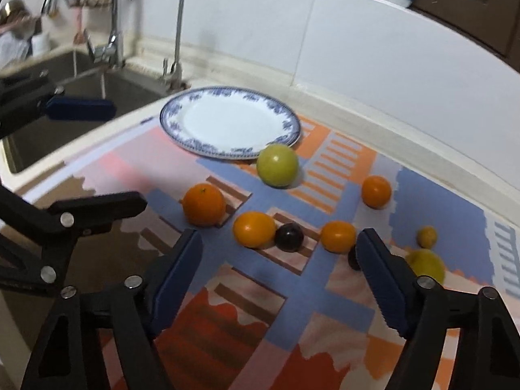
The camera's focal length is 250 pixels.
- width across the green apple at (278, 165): 5 centimeters
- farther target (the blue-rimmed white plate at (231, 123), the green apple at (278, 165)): the blue-rimmed white plate
